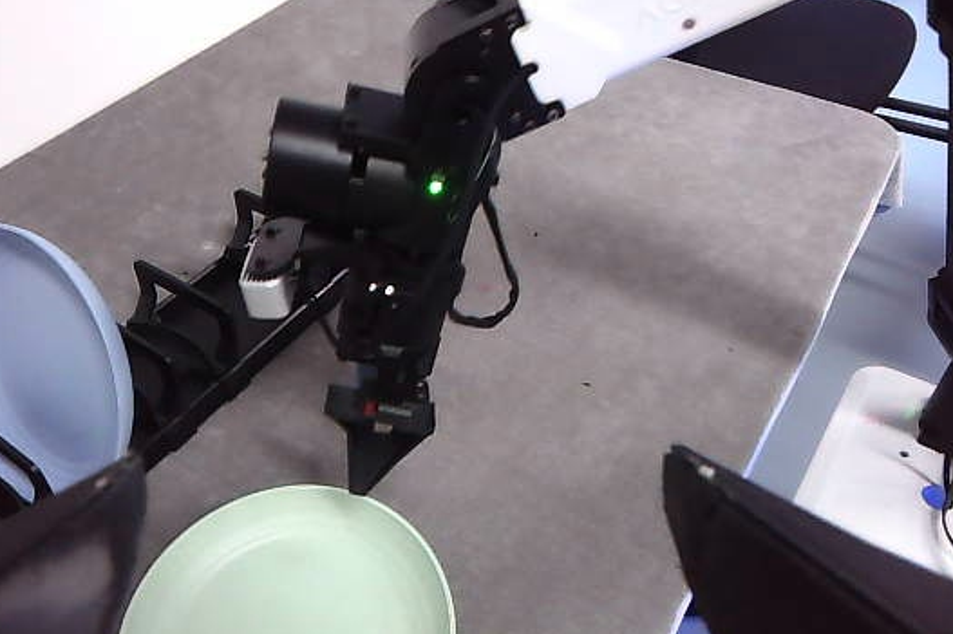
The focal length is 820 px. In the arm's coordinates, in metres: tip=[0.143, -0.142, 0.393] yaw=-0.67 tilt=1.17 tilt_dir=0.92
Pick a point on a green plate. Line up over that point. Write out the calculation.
Green plate: at (284, 618)
Going straight down, the gripper lands: below the image
Offset right in the image ≈ -0.099 m
Offset up in the image ≈ 0.167 m
Image right, in the arm's axes = (cos(yaw), sin(yaw)) = (cos(-0.67), sin(-0.67)) = (0.784, -0.621)
Image up, in the arm's axes = (-sin(yaw), cos(yaw)) = (0.621, 0.784)
Move = offset right × image right + offset up × image up = -0.099 × (0.784, -0.621) + 0.167 × (0.621, 0.784) = (0.026, 0.192) m
New position = tip + move = (0.143, -0.142) + (0.026, 0.192) = (0.169, 0.050) m
Distance to move = √(0.026² + 0.192²) = 0.194 m
Lined up to begin with (within 0.02 m)? 0.194 ≥ 0.02, so no
